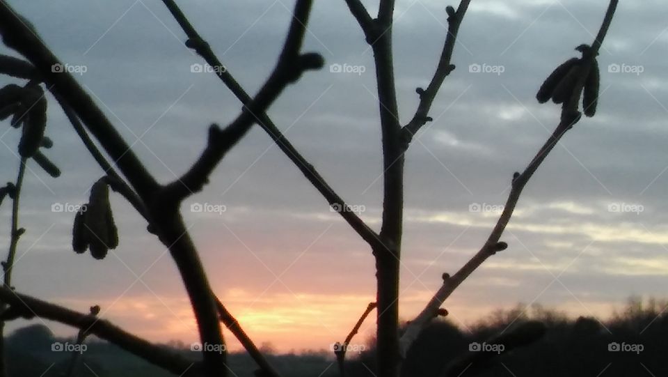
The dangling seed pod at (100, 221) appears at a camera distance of 36.4 centimeters.
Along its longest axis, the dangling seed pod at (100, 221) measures 2.5 centimeters.
